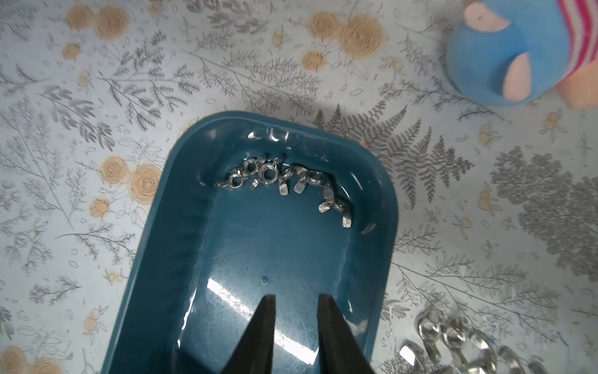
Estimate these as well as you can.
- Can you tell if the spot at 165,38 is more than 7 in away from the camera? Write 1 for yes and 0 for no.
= 1
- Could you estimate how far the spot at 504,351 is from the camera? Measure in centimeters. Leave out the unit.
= 18.2
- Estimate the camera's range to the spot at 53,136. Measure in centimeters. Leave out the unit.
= 23.0
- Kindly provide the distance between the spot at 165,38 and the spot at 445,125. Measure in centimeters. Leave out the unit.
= 30.9
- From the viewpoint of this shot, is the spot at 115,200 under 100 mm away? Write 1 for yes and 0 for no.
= 0
